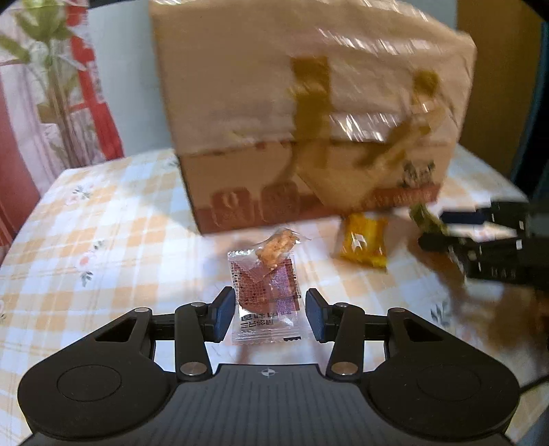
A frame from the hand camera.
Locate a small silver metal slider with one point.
This image doesn't seem to have a small silver metal slider in it.
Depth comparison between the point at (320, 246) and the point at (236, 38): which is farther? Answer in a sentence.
The point at (320, 246) is more distant.
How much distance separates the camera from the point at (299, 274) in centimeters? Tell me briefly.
Roughly 21.6 cm from the viewpoint.
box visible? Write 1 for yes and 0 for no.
1
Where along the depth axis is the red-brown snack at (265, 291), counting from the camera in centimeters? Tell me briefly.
15.2 cm, roughly.
